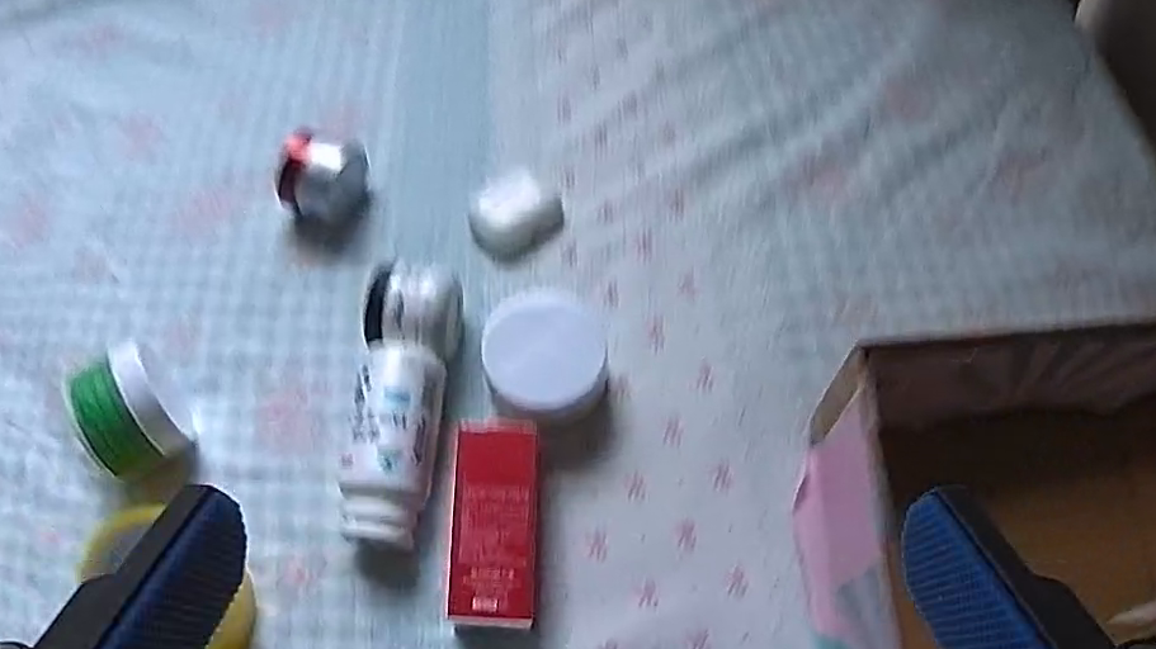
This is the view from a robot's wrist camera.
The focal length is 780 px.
(1) Which direction of camera yaw, right or left, would bring the box seen at (1150, 468) closer to the middle of the image?
(a) left
(b) right
Solution: (b) right
(2) Which side edge of the image, left or right, would the box seen at (1150, 468) reach first if pushed sideways along the shortest route out?
(a) left
(b) right
Solution: (b) right
